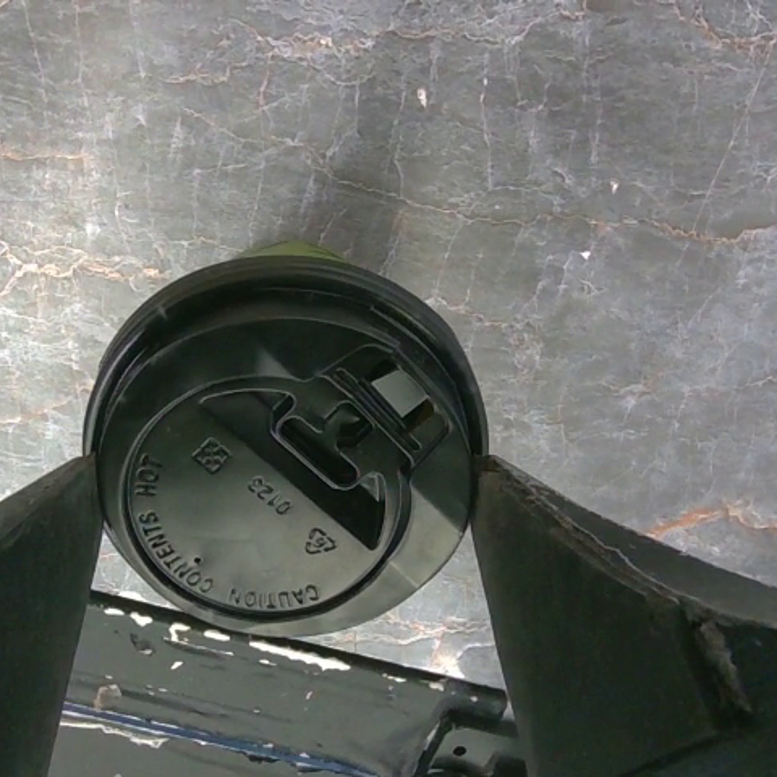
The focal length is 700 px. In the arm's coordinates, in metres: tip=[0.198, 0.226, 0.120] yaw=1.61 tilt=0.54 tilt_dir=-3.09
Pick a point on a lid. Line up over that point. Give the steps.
Lid: at (285, 455)
Where the gripper would land: (283, 469)
Gap right in the image ≈ 0.000 m
Gap up in the image ≈ 0.005 m
Image right, in the arm's axes = (cos(yaw), sin(yaw)) = (cos(1.61), sin(1.61)) = (-0.039, 0.999)
Image up, in the arm's axes = (-sin(yaw), cos(yaw)) = (-0.999, -0.039)
Move = gap right × image right + gap up × image up = 0.000 × (-0.039, 0.999) + 0.005 × (-0.999, -0.039) = (-0.005, 0.000) m
Goal = tip + move = (0.198, 0.226) + (-0.005, 0.000) = (0.193, 0.226) m
Distance to move = √((-0.005)² + 0.000²) = 0.005 m
Lined up already (within 0.02 m)? 0.005 < 0.02, so yes
